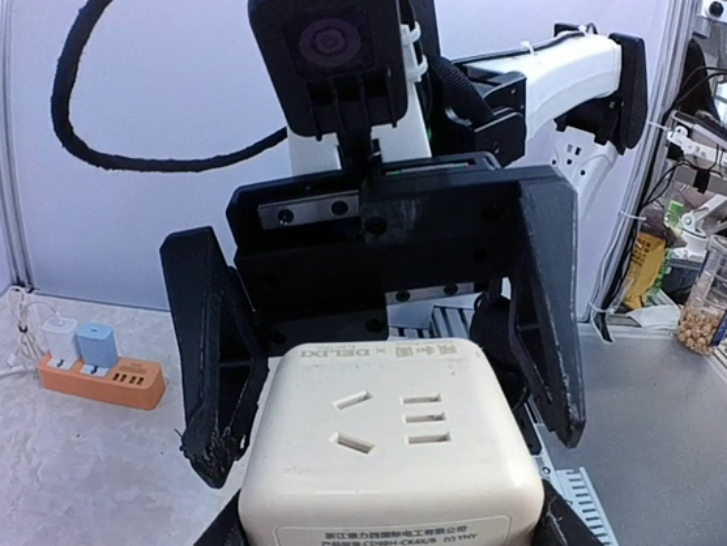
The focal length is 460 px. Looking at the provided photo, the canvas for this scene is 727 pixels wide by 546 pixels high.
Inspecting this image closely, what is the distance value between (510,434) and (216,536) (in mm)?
56

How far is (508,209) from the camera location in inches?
5.74

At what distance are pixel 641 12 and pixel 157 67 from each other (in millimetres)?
702

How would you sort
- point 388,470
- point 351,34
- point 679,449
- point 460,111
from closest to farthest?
point 388,470, point 351,34, point 460,111, point 679,449

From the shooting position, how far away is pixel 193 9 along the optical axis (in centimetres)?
52.0

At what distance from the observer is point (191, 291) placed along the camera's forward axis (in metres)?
0.135

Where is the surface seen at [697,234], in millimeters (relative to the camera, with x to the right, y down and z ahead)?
(842, -101, 952)

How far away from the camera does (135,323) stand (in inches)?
23.67

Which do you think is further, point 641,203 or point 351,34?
point 641,203

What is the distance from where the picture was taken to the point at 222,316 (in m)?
0.140

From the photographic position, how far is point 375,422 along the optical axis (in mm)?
83

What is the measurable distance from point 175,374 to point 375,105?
0.497 m

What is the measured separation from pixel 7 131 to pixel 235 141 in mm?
406

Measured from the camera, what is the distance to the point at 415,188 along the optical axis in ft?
0.476

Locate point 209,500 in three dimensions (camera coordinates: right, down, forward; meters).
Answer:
(-0.145, 0.209, 0.376)

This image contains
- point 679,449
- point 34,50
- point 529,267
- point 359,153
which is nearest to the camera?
point 529,267

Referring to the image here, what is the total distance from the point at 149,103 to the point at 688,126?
780mm

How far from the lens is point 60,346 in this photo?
17.92 inches

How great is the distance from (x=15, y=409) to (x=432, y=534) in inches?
21.74

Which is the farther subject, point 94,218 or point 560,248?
point 94,218

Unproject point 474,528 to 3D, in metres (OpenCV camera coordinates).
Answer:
(0.018, 0.043, 0.069)

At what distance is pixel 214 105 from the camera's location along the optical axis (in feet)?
1.909

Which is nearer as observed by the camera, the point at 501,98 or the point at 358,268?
the point at 358,268
